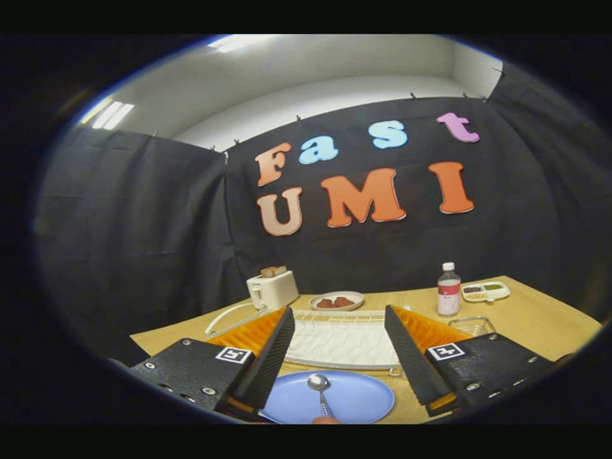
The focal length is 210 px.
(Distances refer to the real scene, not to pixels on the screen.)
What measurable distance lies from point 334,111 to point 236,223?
0.88m

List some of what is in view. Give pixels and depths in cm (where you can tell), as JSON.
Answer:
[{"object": "white condiment tray", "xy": [485, 291], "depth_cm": 44.4}, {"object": "blue plate", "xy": [357, 398]}, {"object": "white dish rack", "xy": [338, 344], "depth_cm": 41.2}, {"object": "plastic bottle", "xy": [448, 290], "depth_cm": 40.7}, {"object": "metal spoon", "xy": [319, 384]}, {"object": "wooden table", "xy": [536, 319]}]

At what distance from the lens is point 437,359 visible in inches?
2.06

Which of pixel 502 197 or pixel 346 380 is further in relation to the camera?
pixel 502 197

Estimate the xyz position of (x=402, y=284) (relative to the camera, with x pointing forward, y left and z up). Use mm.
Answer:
(761, -391, -256)

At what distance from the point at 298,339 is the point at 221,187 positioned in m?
1.08

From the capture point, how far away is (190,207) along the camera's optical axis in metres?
1.02

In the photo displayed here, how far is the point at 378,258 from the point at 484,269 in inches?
18.56

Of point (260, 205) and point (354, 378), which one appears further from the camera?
point (260, 205)

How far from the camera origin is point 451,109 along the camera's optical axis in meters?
0.64

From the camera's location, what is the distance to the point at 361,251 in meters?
0.85

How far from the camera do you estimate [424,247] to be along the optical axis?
2.382 ft

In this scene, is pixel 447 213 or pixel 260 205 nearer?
pixel 447 213

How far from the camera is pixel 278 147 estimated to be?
106.0cm

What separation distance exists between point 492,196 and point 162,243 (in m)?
1.51

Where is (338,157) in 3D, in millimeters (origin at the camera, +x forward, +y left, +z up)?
(899, -140, 379)

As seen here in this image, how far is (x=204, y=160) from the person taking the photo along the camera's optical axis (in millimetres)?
1132

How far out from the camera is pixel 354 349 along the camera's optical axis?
37.6 centimetres
